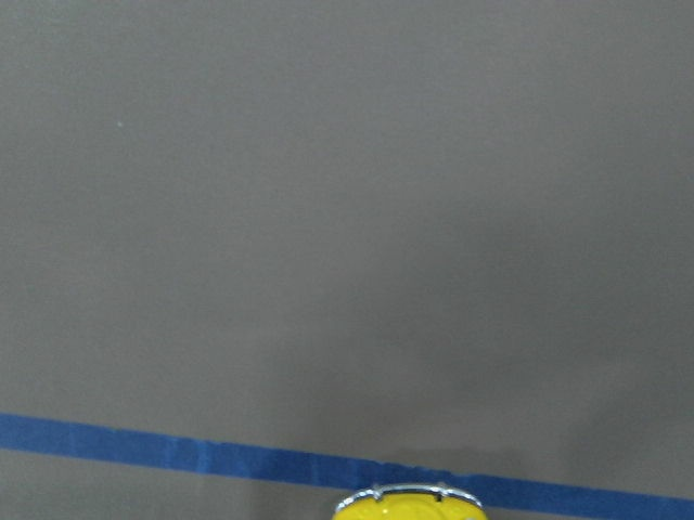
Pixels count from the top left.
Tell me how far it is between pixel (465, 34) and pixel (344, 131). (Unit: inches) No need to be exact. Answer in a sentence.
I get 2 in.

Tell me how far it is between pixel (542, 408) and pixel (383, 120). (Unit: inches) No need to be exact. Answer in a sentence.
I get 4 in.

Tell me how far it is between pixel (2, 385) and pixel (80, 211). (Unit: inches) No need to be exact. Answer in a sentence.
I get 2 in.

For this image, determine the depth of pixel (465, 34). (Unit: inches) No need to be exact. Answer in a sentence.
It's about 6 in away.

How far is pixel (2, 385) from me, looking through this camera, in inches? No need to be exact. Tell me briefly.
Roughly 6 in from the viewpoint.

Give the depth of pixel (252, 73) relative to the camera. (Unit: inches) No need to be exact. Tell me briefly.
6 in from the camera.

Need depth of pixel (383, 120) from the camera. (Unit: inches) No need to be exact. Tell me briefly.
Maybe 6 in.

